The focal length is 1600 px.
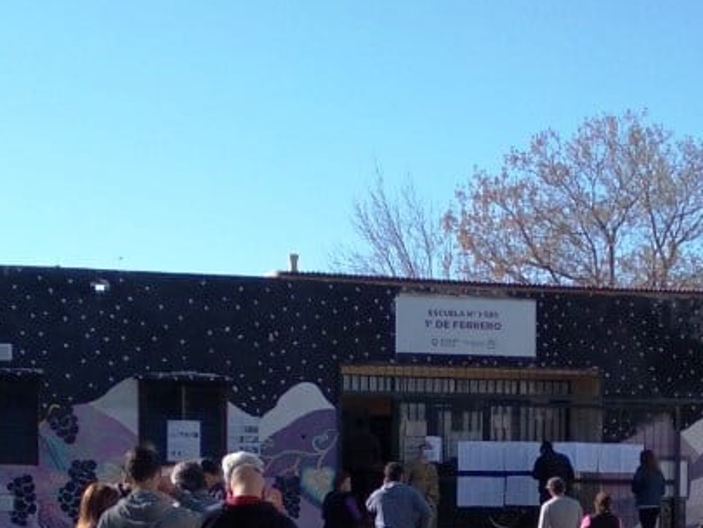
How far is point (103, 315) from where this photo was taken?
71.4ft

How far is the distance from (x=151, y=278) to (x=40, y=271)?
57.5 inches

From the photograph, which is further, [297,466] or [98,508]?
[297,466]

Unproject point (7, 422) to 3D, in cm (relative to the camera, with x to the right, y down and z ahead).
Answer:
(-453, 211, 2154)

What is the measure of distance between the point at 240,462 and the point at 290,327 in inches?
572

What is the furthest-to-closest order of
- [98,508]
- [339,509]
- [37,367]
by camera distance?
[37,367] > [339,509] > [98,508]

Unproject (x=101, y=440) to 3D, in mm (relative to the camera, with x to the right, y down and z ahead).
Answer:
(-3325, 2359, 21629)

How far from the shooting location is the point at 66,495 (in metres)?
21.4

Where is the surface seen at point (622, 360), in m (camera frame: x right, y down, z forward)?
(3.97, 1.41, 23.29)

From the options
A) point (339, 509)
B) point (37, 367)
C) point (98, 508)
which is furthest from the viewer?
point (37, 367)

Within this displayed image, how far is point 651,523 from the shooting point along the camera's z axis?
2244 cm

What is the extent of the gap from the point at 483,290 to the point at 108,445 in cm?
564

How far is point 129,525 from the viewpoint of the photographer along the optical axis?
820 centimetres

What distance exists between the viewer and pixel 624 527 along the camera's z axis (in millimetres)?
22757

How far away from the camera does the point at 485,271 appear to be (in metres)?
44.0

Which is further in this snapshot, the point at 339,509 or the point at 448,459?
the point at 448,459

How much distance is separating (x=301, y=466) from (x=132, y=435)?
7.61 ft

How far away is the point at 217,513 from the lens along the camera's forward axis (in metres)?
7.63

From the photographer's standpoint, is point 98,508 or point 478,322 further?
point 478,322

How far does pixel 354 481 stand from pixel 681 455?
4.87 metres

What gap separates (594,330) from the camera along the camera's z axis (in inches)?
914

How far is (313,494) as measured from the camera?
2201 centimetres

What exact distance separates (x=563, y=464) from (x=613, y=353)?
2045 millimetres
